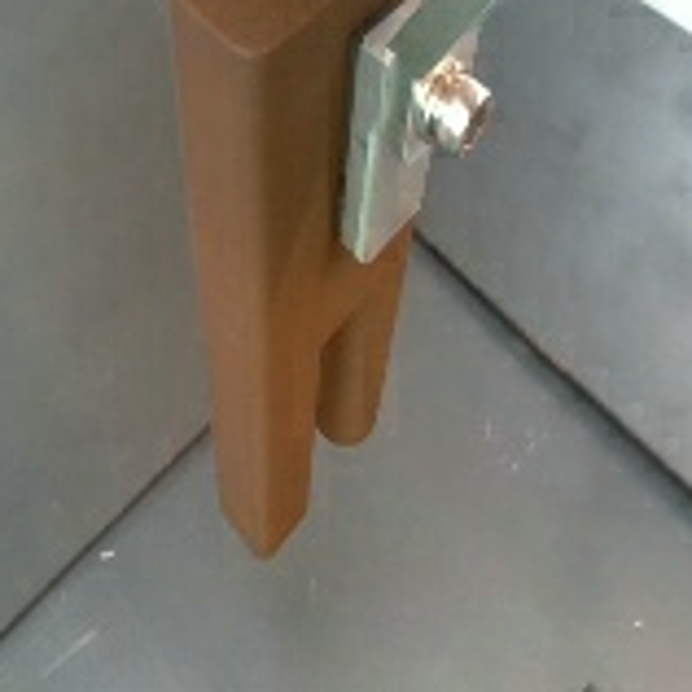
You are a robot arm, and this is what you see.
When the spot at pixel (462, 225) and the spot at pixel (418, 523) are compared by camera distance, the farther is the spot at pixel (462, 225).
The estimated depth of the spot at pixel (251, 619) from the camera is 13.7 inches.
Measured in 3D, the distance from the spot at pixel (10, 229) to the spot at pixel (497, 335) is 11.2 inches.
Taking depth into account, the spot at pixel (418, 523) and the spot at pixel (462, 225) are 5.9 inches apart.
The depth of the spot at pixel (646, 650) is 14.2 inches.
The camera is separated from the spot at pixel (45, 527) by 13.2 inches.
